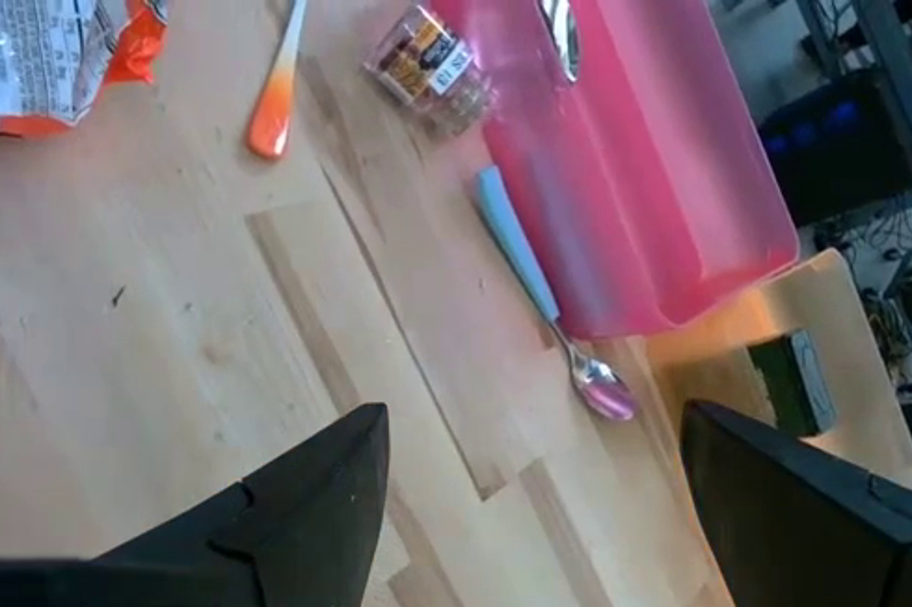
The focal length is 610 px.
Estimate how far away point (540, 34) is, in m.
0.287
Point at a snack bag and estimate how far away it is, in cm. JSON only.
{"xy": [8, 62], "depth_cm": 17.4}
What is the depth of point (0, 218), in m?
0.190
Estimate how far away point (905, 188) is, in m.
2.280
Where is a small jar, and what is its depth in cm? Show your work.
Pixel: (423, 66)
Opposite edges: (407, 105), (464, 41)
Span in the image = sqrt((464 - 407)^2 + (105 - 41)^2) = 86 px
Real span ≈ 3.9 cm
Depth = focal length * real span / span in the image = 610 * 3.9 / 86 = 27.7 cm
